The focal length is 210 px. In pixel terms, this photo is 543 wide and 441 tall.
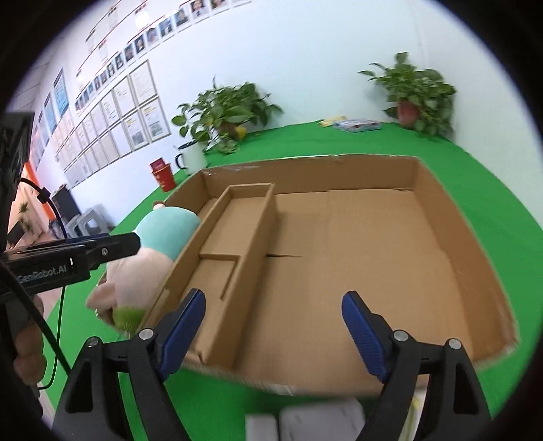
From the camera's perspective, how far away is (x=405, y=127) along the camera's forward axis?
789 mm

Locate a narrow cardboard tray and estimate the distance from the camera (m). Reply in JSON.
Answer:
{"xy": [238, 217], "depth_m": 0.315}

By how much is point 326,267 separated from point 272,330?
0.342 ft

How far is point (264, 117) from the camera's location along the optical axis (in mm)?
1056

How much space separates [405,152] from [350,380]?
664mm

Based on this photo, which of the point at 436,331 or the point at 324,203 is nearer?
the point at 436,331

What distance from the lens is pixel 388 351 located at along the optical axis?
0.06m

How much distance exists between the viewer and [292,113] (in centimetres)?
106.7

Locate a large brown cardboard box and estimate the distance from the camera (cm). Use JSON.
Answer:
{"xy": [438, 200], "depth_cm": 23.9}

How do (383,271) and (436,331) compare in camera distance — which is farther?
(383,271)

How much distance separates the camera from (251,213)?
0.32m

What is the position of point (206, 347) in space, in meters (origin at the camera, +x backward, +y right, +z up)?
(-0.145, -0.055, -0.093)

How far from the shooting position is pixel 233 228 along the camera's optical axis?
0.975 ft

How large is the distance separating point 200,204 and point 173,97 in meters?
1.23

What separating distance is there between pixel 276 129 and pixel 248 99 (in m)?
0.24

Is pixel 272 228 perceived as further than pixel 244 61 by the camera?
No

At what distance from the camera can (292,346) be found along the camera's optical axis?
0.614ft

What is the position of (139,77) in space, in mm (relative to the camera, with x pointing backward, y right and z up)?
(-994, -1026, 1180)

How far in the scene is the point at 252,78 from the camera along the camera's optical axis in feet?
3.15
